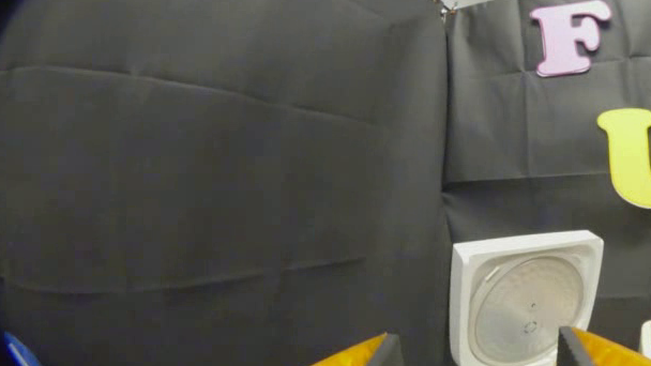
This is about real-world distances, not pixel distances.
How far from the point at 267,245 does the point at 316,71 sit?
20.36 inches

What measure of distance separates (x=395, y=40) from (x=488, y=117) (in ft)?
1.521

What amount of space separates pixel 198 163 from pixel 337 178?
385 mm

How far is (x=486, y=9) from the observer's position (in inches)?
46.24

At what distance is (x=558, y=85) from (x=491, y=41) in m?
0.383

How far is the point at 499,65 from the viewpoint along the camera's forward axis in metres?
1.076

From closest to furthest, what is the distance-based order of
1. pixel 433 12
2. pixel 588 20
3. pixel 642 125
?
pixel 642 125 → pixel 588 20 → pixel 433 12

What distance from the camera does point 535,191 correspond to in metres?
0.890

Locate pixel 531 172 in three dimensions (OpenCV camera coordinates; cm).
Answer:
(62.7, -3.8, 91.1)

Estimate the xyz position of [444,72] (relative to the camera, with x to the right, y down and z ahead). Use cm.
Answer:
(45.0, -51.4, 125.4)

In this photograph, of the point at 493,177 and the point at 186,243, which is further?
the point at 493,177

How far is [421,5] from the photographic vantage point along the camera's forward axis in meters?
1.238

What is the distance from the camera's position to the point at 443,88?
1236 mm

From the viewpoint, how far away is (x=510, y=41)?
105.7cm

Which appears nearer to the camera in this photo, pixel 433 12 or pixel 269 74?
pixel 269 74

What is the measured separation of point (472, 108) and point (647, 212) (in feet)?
2.420

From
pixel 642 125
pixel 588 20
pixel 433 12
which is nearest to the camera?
pixel 642 125

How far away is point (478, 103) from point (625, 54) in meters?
0.574

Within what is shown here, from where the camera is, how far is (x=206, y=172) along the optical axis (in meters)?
0.693

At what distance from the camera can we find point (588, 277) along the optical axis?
0.409 meters

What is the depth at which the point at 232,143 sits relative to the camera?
2.425 ft

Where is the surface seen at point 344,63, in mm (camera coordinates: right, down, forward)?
(32, -392, 960)

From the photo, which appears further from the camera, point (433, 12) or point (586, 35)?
point (433, 12)
